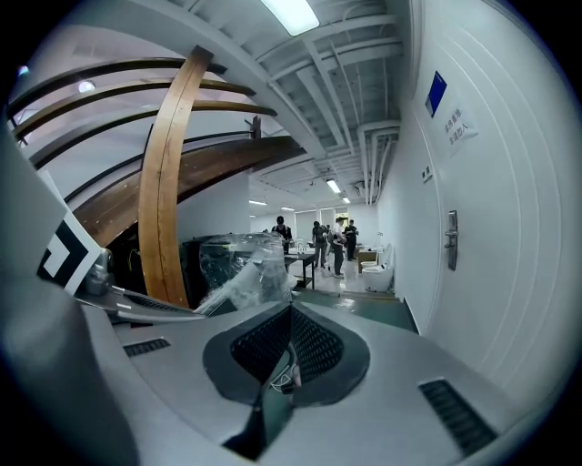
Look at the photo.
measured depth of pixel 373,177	2.76 m
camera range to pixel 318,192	4.14 m
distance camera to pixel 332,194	4.14 m
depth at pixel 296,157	2.16 m
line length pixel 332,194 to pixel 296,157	2.32 m
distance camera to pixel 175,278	0.43 m
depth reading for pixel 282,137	1.44 m
